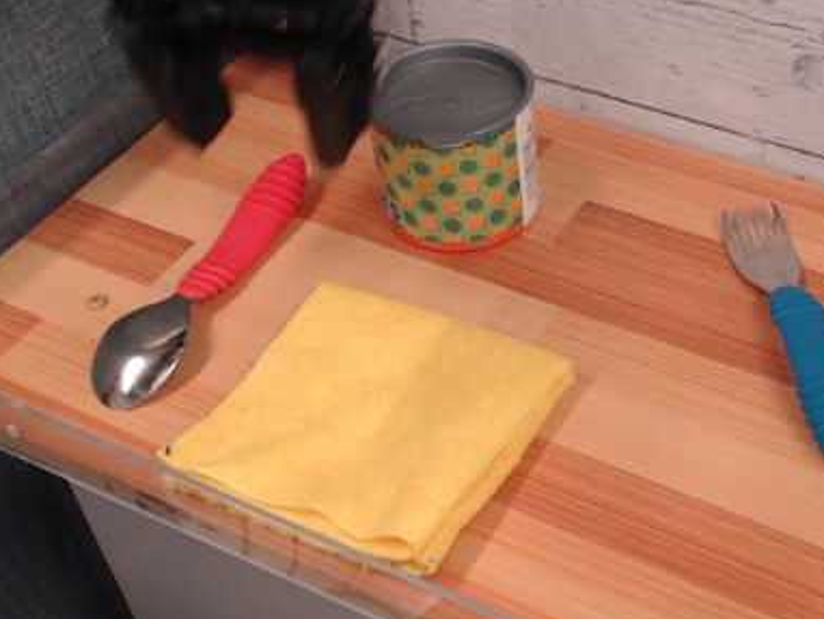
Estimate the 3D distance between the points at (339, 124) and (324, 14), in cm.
4.0
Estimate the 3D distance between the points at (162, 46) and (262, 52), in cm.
3.4
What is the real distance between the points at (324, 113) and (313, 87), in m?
0.011
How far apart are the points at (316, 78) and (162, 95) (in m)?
0.065
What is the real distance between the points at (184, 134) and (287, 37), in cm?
6.3
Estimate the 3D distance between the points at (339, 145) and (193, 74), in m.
0.062
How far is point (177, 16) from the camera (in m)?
0.444
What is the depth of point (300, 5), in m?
0.412
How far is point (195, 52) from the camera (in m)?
0.461
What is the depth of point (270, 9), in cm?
41.5
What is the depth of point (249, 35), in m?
0.434
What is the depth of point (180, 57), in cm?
45.1
